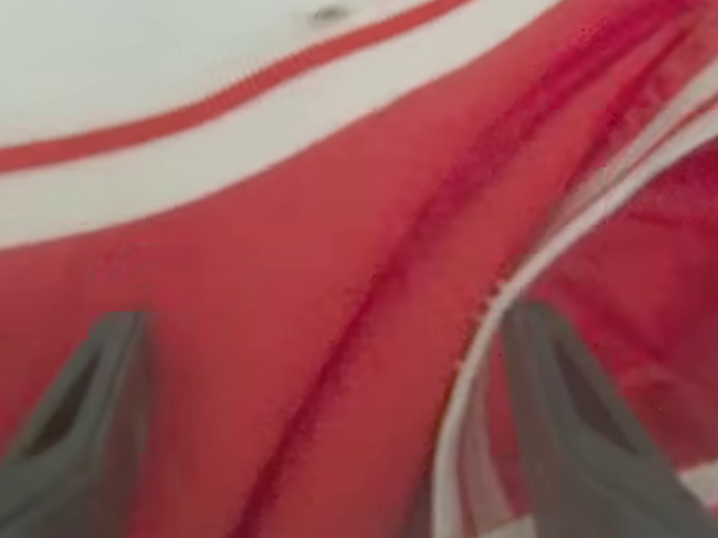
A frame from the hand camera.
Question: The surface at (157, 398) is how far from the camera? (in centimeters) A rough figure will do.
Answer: 11 cm.

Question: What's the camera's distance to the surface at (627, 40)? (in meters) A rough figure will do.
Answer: Somewhere near 0.13 m.

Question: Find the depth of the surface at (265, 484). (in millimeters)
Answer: 108 mm, roughly.

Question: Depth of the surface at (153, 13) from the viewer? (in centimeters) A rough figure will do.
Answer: Roughly 13 cm from the viewpoint.

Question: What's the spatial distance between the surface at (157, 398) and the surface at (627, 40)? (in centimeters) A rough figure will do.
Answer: Roughly 9 cm in a straight line.

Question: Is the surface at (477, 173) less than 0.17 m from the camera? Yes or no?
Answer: Yes

